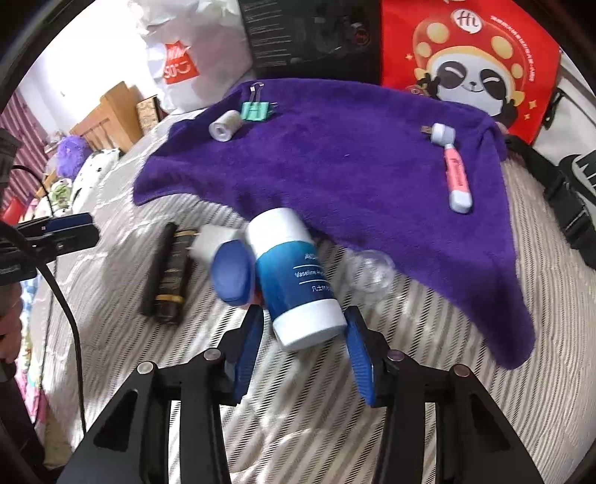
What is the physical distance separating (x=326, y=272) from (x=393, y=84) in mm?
261

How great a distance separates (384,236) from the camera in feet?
0.38

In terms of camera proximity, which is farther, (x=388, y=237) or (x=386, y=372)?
(x=388, y=237)

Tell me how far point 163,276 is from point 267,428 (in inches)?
4.99

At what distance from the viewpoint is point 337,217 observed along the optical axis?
0.12m

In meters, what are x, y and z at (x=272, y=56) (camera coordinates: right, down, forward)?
(-0.046, -0.306, 0.257)

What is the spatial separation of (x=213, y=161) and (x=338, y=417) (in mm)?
250

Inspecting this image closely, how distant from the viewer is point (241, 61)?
0.908ft

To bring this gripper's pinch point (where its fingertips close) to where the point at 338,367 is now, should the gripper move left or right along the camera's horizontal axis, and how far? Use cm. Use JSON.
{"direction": "right", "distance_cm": 1.9}

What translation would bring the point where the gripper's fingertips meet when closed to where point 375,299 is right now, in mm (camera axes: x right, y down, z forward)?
(42, -9, 0)

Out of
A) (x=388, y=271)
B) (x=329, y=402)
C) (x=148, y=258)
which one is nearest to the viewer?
(x=329, y=402)

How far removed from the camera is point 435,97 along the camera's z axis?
0.647 ft

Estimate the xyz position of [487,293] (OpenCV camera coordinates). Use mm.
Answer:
(101, 22, 94)

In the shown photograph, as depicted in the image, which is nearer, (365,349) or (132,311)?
(365,349)

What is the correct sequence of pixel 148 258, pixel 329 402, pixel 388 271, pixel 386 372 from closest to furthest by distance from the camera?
pixel 386 372
pixel 329 402
pixel 388 271
pixel 148 258

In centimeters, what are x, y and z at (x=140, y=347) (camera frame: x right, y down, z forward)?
(-12.3, 7.2, 13.1)

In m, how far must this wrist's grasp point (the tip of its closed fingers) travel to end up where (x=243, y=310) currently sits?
0.04

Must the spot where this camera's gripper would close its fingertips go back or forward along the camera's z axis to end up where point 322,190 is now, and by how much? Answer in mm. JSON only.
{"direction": "forward", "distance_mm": 44}

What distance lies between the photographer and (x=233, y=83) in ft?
1.00

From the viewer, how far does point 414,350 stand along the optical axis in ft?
0.36

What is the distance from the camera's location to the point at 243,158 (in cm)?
21.3

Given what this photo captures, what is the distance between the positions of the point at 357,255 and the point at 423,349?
72 millimetres

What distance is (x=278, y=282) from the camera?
10.4 centimetres

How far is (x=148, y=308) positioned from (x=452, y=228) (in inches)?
8.98

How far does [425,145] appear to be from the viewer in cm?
18.9

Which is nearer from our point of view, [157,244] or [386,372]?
[386,372]

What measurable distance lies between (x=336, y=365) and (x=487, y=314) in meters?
0.09
